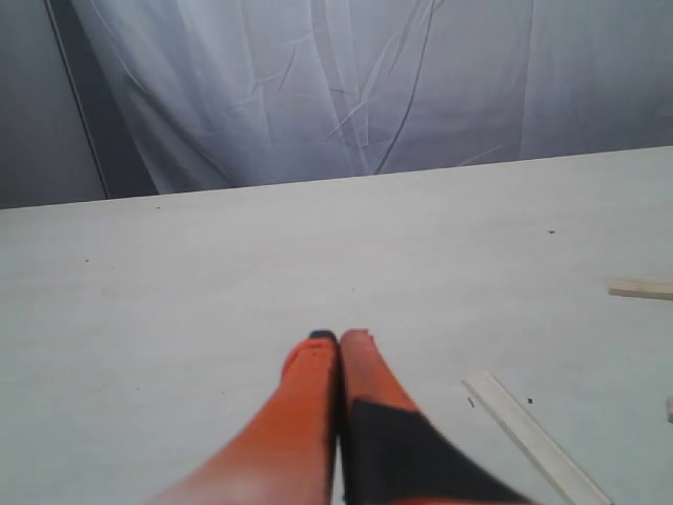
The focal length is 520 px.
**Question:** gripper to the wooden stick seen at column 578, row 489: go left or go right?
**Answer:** right

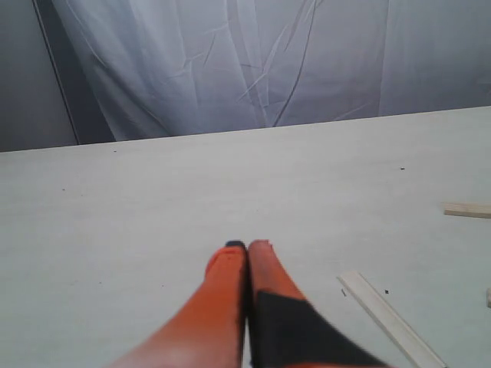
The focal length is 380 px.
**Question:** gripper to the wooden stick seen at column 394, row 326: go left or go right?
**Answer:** right

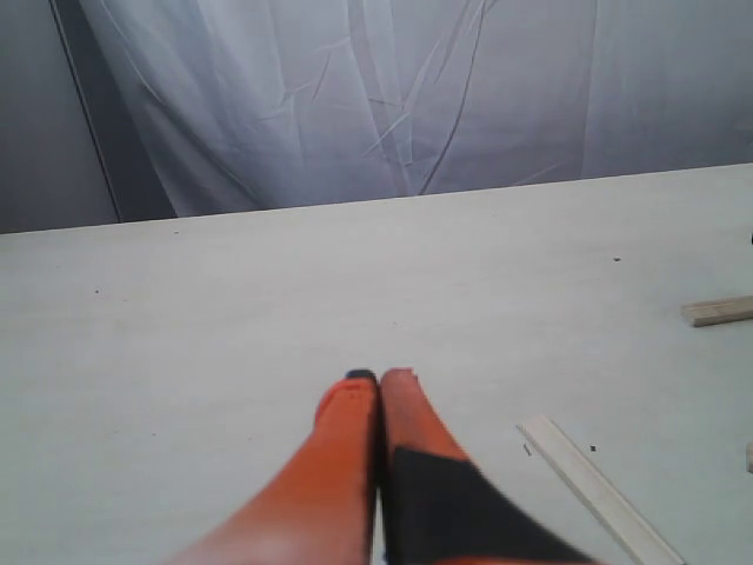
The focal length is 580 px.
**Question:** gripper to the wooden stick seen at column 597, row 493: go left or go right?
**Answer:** right

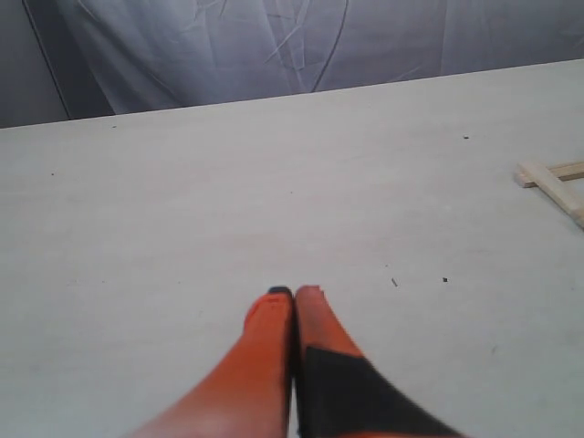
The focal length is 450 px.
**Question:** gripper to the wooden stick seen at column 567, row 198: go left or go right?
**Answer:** right

